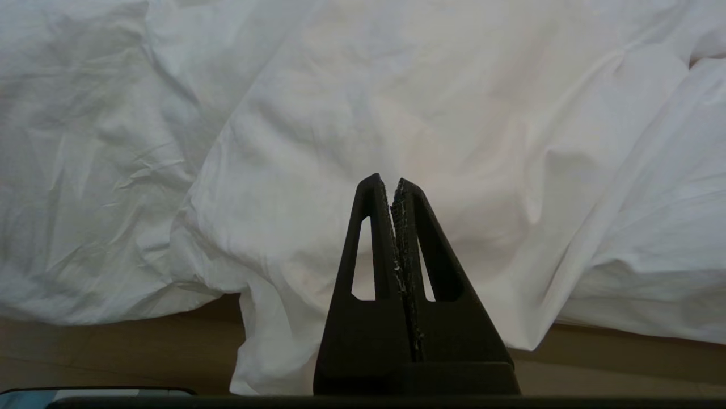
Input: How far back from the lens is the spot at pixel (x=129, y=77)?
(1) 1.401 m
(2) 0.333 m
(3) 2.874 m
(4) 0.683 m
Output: 2
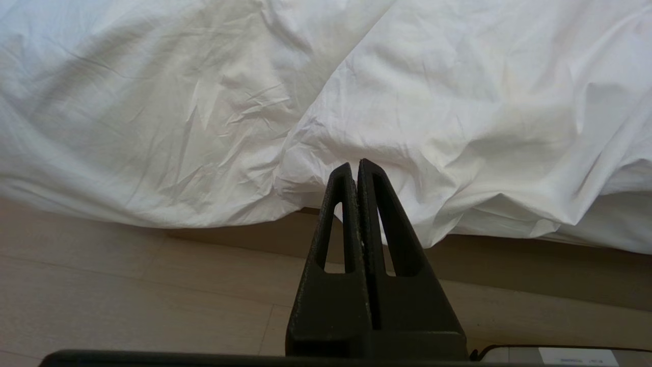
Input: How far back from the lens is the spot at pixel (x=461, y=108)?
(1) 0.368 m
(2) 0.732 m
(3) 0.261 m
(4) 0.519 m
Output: 3
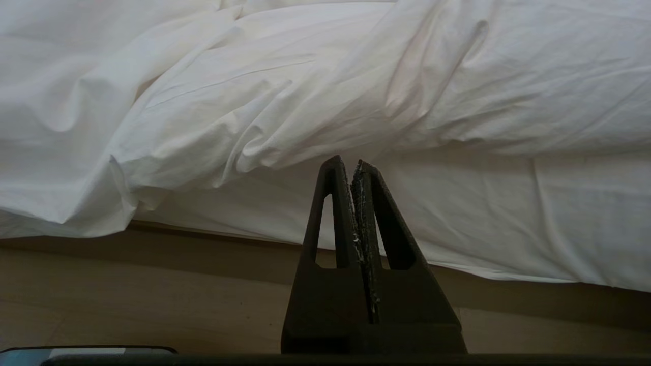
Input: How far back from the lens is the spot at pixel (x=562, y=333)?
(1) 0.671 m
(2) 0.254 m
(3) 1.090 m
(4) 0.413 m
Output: 1
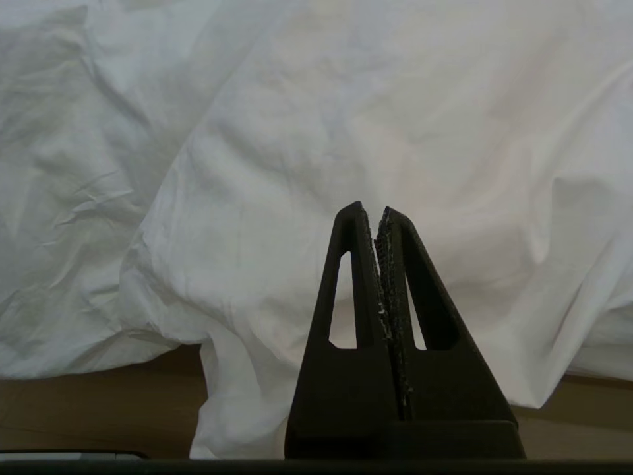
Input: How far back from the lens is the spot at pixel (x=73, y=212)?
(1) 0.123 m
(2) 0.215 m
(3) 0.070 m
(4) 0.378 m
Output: 4
